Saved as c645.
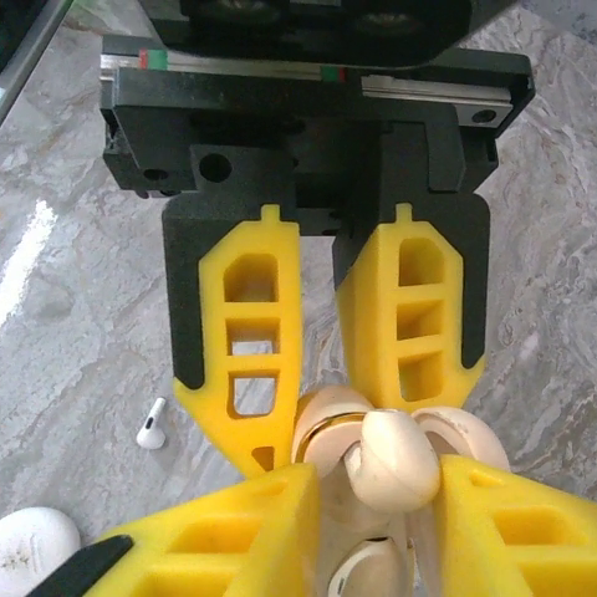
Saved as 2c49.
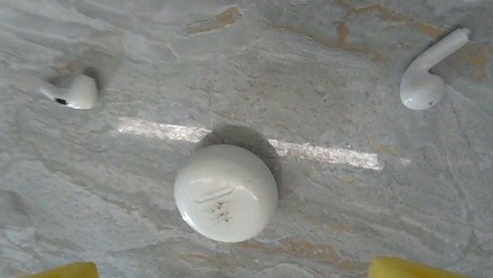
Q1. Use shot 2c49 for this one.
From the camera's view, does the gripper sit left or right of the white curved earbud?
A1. right

